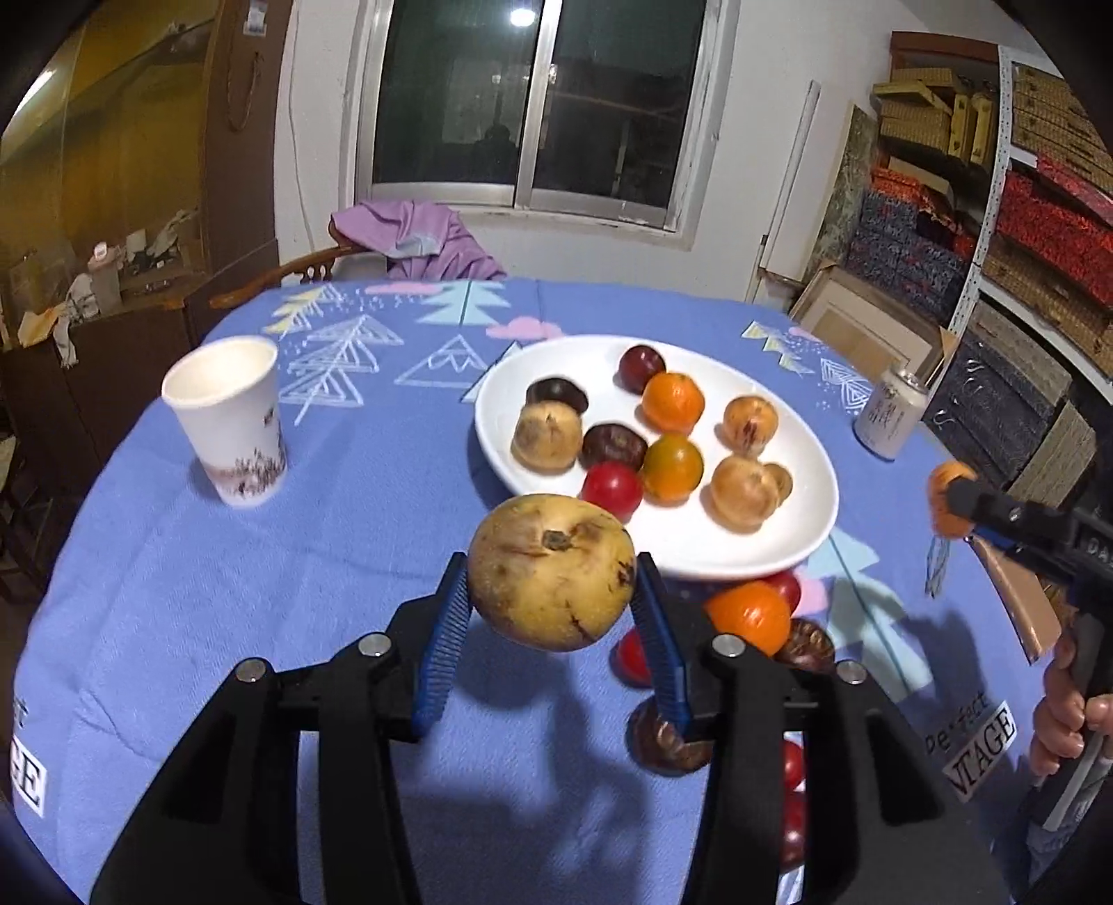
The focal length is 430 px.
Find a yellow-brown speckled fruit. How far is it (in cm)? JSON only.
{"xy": [550, 564], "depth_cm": 10.4}
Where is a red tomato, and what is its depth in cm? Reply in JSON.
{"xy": [612, 485], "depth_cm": 22.4}
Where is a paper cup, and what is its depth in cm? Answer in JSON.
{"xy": [222, 406], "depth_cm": 16.6}
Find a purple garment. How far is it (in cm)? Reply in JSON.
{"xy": [423, 237], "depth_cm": 90.5}
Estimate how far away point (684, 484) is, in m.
0.243
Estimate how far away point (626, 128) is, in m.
1.113
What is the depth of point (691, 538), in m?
0.238
